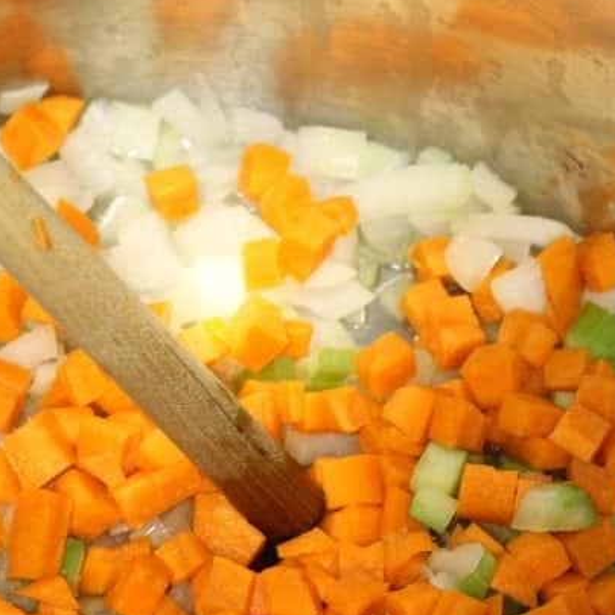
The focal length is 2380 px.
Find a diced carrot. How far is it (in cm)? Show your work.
Location: (156, 492)
Edge pixels: (119, 507), (200, 474)
Span in pixels = √((200 - 119)² + (507 - 474)²) = 87 px
Actual span ≈ 1.4 cm
Depth = focal length · actual span / span in pixels = 2380 · 1.4 / 87 = 38.3 cm
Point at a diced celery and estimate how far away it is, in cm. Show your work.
Location: (554, 509)
Edge pixels: (515, 512), (594, 506)
Span in pixels = √((594 - 515)² + (512 - 506)²) = 79 px
Actual span ≈ 1.3 cm
Depth = focal length · actual span / span in pixels = 2380 · 1.3 / 79 = 39.2 cm
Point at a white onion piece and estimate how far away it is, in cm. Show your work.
Location: (513, 229)
Edge pixels: (452, 226), (574, 233)
Span in pixels = √((574 - 452)² + (233 - 226)²) = 122 px
Actual span ≈ 2.1 cm
Depth = focal length · actual span / span in pixels = 2380 · 2.1 / 122 = 41.0 cm
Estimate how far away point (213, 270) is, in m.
0.41
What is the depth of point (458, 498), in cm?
38.0
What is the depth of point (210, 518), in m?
0.38
